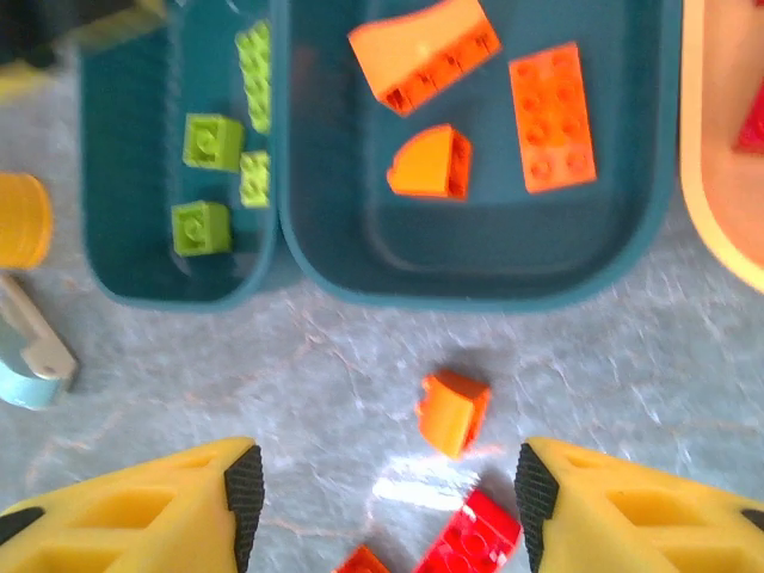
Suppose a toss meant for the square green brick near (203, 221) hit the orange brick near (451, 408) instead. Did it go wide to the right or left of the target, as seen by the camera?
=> Right.
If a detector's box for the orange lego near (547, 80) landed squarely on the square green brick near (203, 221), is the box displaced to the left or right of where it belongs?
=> Left.
